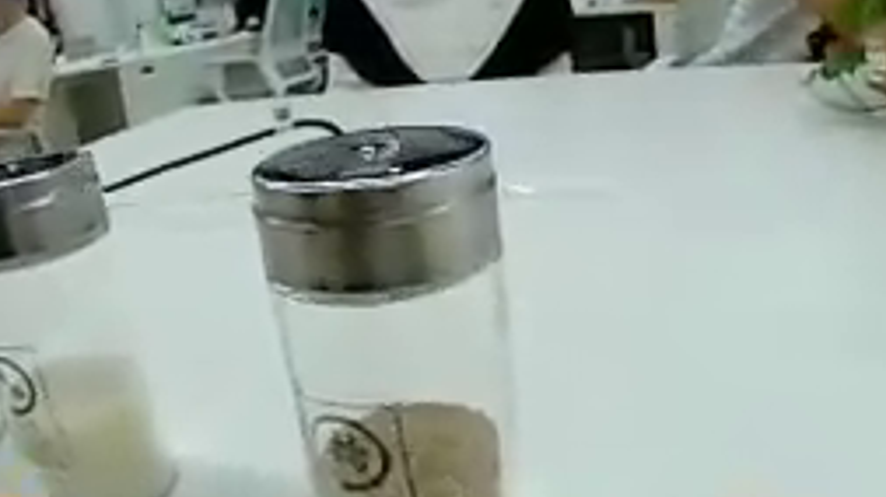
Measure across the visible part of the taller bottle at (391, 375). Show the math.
Physical size ≈ 4.9 cm
Opposite edges: (294, 386), (509, 362)
Size in pixels = √((509 − 294)² + (386 − 362)²) = 216 px
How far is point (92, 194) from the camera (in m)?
0.214
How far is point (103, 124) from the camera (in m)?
3.622
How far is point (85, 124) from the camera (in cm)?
366.0
